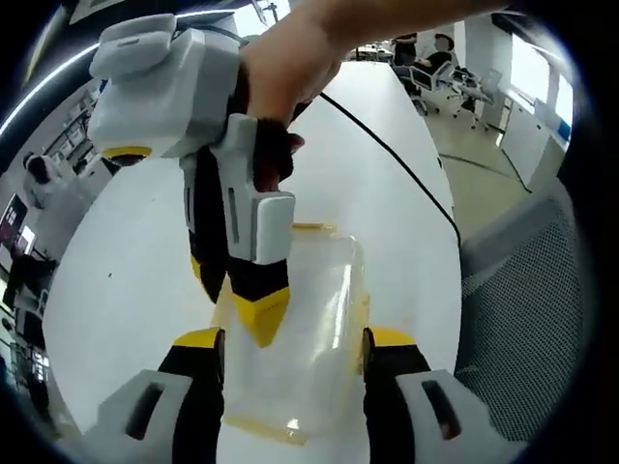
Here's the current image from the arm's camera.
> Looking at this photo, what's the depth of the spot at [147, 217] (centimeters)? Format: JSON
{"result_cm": 36.6}
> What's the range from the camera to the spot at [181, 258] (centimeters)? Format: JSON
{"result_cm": 28.2}
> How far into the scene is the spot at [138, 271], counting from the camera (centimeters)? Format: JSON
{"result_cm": 28.3}
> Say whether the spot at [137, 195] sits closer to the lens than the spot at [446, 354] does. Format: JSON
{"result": false}
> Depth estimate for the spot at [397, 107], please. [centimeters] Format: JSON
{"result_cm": 47.5}
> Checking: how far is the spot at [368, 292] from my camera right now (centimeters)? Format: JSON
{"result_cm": 21.3}
